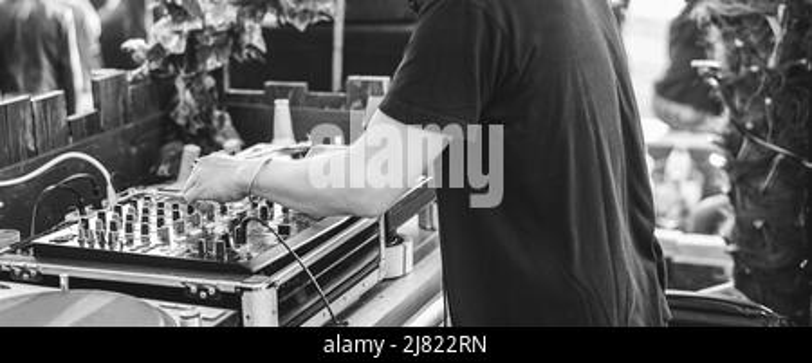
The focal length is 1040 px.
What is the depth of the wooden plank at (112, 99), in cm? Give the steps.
Opposite edges: (107, 68), (115, 127)
Actual span ≈ 15.3 cm
Span in pixels = √((115 − 107)² + (127 − 68)²) = 60 px
Distance = focal length × actual span ÷ span in pixels = 1040 × 15.3 ÷ 60 = 265.2 cm
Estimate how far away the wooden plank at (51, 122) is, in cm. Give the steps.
Opposite edges: (47, 92), (51, 150)
Actual span ≈ 13.3 cm
Span in pixels = √((51 − 47)² + (150 − 92)²) = 58 px
Distance = focal length × actual span ÷ span in pixels = 1040 × 13.3 ÷ 58 = 238.5 cm
